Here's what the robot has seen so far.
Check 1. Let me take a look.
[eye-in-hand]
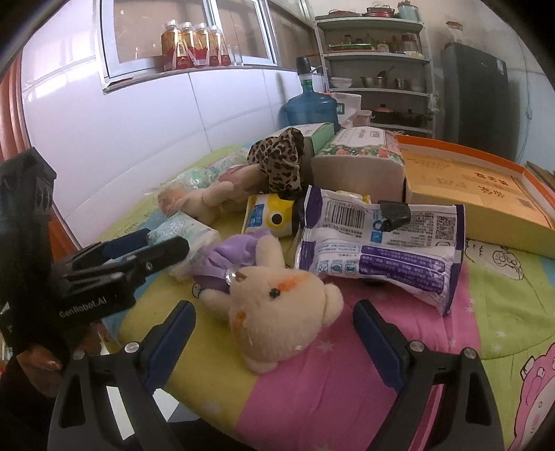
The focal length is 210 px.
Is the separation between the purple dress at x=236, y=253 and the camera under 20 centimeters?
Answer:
yep
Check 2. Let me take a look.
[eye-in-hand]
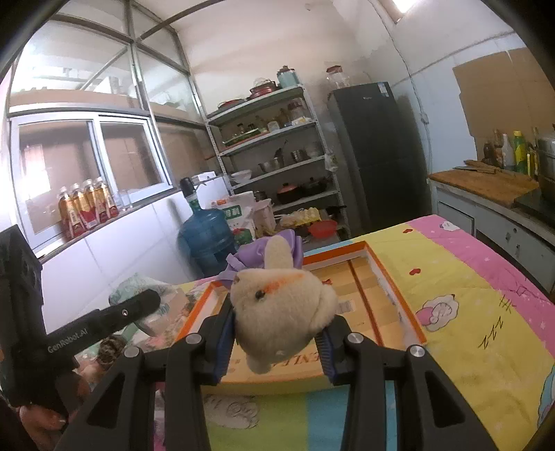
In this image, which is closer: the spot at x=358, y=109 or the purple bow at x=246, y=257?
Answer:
The purple bow at x=246, y=257 is closer to the camera.
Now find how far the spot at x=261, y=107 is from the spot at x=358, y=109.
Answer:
They're about 99.2 centimeters apart.
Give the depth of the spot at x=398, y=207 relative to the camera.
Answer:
It's 171.3 centimeters away.
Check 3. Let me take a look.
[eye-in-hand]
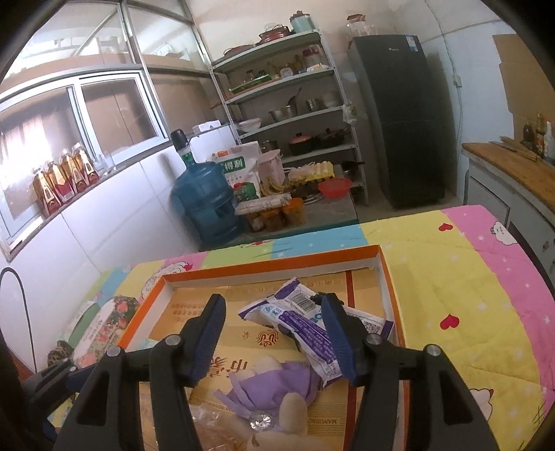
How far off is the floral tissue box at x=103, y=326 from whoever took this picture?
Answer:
About 18.9 centimeters.
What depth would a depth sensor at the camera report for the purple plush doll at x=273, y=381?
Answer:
Looks like 11.4 centimeters.
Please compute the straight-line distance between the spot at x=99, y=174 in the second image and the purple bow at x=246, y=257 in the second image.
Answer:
approx 102.3 centimeters
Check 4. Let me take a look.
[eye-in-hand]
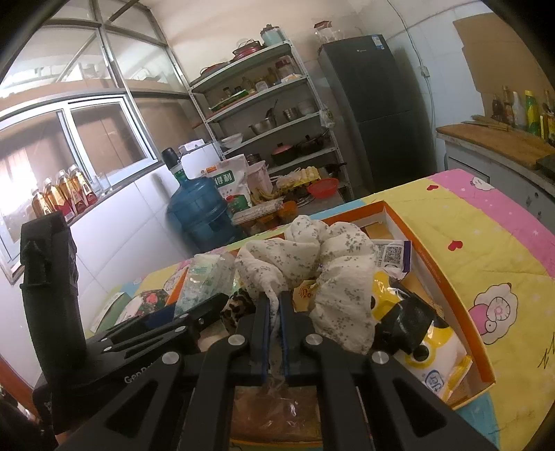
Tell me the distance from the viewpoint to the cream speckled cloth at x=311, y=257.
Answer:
About 13.0 centimeters from the camera.
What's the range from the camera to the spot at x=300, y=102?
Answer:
The depth is 174.4 centimeters.
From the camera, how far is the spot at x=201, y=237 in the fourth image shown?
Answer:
The depth is 103.7 centimeters.
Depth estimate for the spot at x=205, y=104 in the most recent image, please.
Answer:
172.0 centimeters or so.
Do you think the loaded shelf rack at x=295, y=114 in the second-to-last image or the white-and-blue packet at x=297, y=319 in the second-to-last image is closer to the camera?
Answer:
The white-and-blue packet.
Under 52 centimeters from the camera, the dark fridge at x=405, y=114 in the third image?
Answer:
nope
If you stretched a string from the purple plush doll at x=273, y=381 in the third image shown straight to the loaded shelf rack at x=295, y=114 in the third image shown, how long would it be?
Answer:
Close to 196.1 centimeters.
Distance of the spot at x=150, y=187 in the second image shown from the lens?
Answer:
Its depth is about 104.5 centimeters.
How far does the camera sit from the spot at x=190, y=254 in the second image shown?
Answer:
Close to 113.7 centimeters.
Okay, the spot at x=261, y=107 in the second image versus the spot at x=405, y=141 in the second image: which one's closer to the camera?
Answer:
The spot at x=405, y=141 in the second image is nearer the lens.
